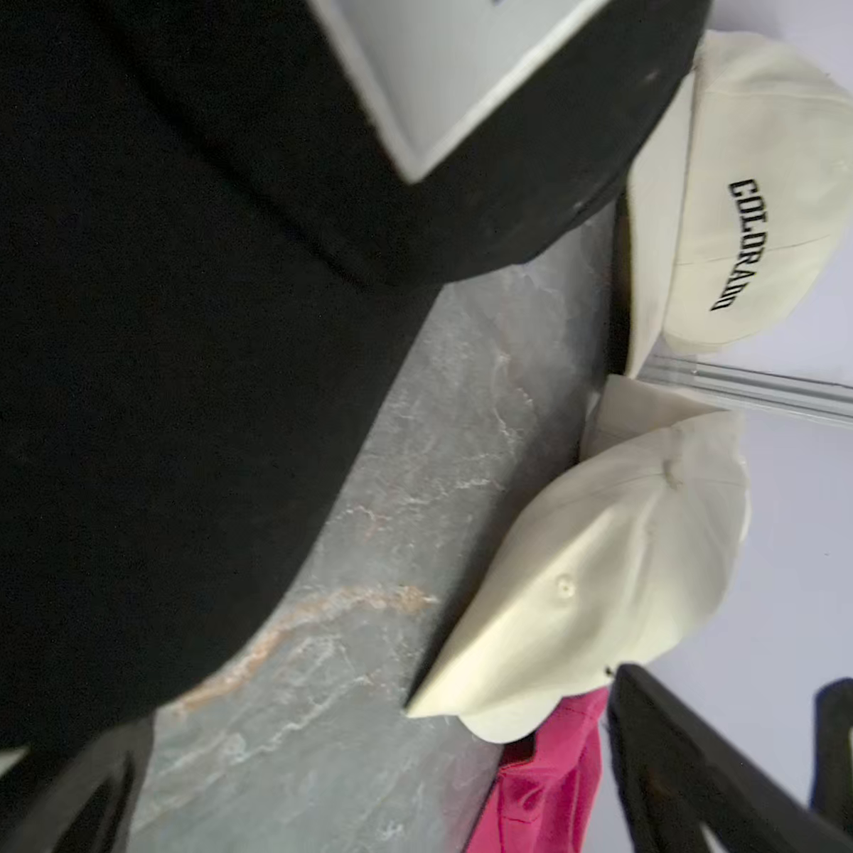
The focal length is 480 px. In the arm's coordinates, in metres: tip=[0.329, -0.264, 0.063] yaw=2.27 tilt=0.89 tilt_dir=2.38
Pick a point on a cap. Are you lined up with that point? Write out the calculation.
Cap: at (745, 173)
Going straight down, the gripper lands at: (233, 588)
Error right in the picture ≈ 0.341 m
Error up in the picture ≈ 0.104 m
Picture right, in the arm's axes = (cos(yaw), sin(yaw)) = (cos(2.27), sin(2.27)) = (-0.644, 0.765)
Picture up, in the arm's axes = (-sin(yaw), cos(yaw)) = (-0.765, -0.644)
Move = error right · picture right + error up · picture up = 0.341 · (-0.644, 0.765) + 0.104 · (-0.765, -0.644) = (-0.299, 0.194) m
New position = tip + move = (0.329, -0.264) + (-0.299, 0.194) = (0.030, -0.070) m
Length of the move = √((-0.299)² + 0.194²) = 0.356 m
Lined up (within 0.02 m)? 0.356 ≥ 0.02, so no
